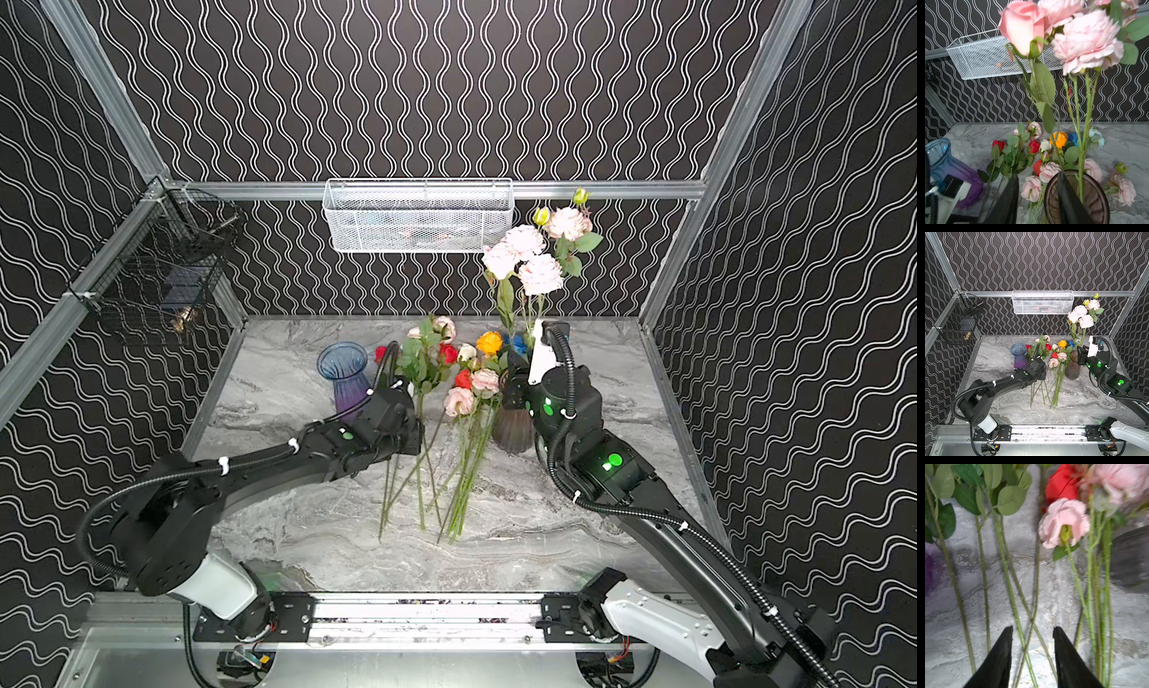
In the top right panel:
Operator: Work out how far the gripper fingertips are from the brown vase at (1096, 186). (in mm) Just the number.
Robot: 164
